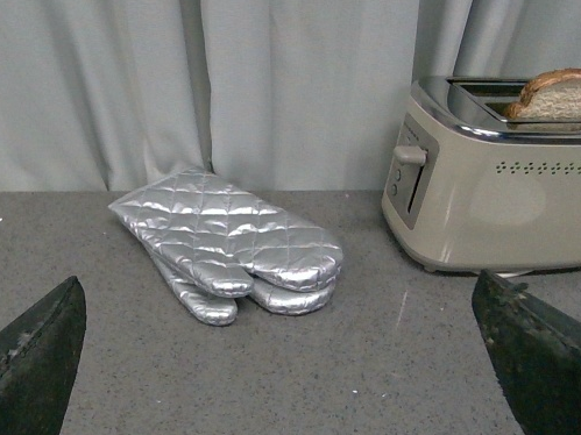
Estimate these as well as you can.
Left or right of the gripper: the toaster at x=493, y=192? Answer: right
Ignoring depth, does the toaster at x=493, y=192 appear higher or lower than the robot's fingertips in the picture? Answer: higher
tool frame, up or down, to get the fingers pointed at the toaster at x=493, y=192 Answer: down
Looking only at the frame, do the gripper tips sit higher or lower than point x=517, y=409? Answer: higher
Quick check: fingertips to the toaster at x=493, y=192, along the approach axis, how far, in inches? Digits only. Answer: 12.8
